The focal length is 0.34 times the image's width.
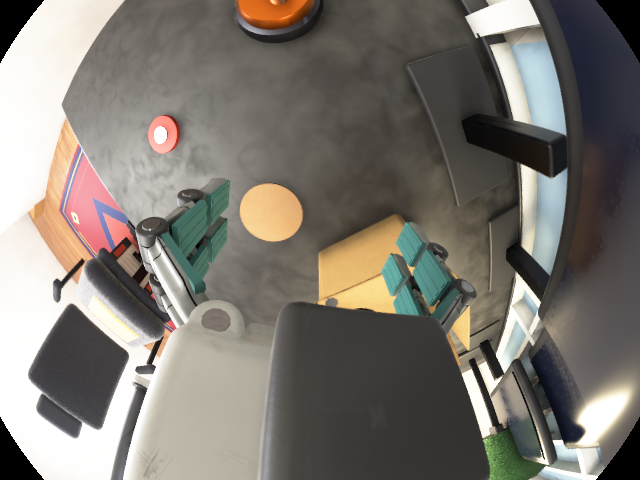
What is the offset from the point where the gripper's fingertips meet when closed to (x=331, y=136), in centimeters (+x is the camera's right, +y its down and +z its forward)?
(1.8, -12.0, 9.9)

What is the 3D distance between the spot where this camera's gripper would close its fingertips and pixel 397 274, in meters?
0.065

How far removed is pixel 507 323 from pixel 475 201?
53.0 centimetres

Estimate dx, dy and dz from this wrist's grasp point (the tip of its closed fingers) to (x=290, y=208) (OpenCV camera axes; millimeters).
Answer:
(-36, -36, 147)

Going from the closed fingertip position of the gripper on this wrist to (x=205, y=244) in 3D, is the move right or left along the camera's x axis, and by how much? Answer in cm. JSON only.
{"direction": "left", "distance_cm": 6.6}

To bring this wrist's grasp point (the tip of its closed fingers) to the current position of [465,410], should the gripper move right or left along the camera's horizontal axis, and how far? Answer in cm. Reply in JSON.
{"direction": "right", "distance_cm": 2.6}

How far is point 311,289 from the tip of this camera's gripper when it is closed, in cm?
25.6

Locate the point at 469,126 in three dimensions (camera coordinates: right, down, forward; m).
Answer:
(0.187, -0.142, 0.206)

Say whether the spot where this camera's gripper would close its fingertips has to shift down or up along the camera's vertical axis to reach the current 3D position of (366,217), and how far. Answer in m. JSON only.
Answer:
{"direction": "up", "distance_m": 0.026}

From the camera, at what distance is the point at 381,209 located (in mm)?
304

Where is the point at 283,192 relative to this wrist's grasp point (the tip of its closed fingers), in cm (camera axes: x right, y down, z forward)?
(-4.4, -5.6, 13.4)

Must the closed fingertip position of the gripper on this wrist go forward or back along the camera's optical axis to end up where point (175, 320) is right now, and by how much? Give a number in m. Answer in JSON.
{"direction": "back", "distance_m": 0.074}

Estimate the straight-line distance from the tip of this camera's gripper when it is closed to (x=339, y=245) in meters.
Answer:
0.174

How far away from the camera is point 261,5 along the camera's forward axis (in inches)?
4.89

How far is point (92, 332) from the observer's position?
0.717 metres

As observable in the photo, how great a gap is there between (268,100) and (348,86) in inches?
3.79

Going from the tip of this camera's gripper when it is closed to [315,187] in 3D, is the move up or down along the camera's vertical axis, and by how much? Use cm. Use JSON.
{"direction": "up", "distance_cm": 6.3}

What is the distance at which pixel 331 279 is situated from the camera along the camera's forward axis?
0.893 feet

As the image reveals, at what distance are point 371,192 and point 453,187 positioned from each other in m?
0.126

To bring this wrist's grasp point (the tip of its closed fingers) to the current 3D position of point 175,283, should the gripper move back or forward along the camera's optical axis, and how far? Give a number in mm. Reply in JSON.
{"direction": "back", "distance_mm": 91}
